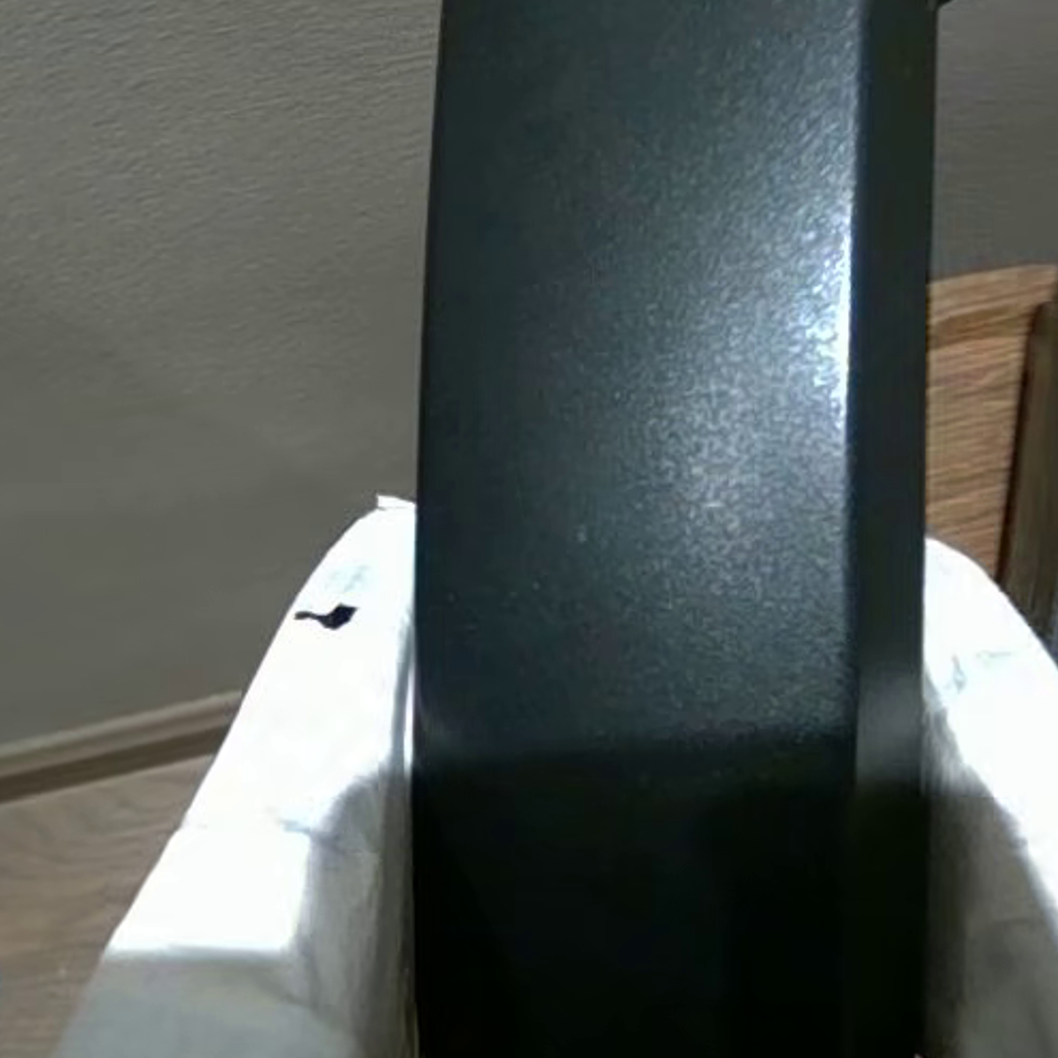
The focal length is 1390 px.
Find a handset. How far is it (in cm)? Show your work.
Position in the image: (672, 377)
Edge pixels: (419, 545), (920, 591)
Span in the image = √((920 - 419)² + (591 - 545)²) = 503 px
True span ≈ 3.2 cm
Distance from the camera = focal length · true span / span in the image = 1390 · 3.2 / 503 = 8.8 cm
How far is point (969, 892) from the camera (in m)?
0.08
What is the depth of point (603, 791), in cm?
8.8
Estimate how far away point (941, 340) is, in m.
0.38
